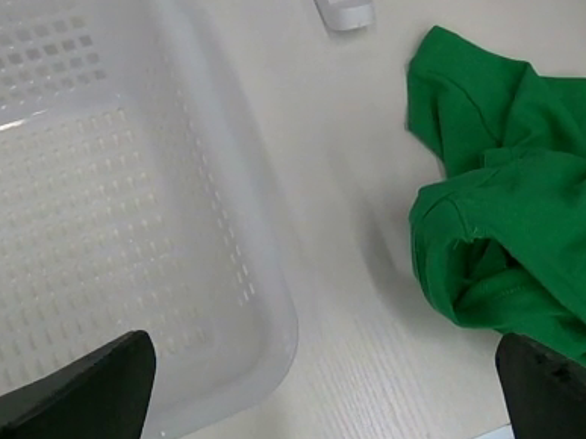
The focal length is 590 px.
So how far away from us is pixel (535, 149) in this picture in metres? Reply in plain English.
0.380 m, roughly.
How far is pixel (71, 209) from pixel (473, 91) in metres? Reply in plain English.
About 0.284 m, straight-line.
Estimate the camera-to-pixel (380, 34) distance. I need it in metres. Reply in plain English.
Somewhere near 0.450 m.
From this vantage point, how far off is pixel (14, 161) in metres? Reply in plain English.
About 0.398 m.
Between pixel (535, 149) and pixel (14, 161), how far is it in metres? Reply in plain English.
I get 0.338 m.
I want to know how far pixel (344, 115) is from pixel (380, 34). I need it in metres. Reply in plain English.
~0.074 m
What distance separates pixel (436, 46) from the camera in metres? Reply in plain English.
About 0.436 m from the camera.
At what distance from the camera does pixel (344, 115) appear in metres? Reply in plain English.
Close to 0.428 m.
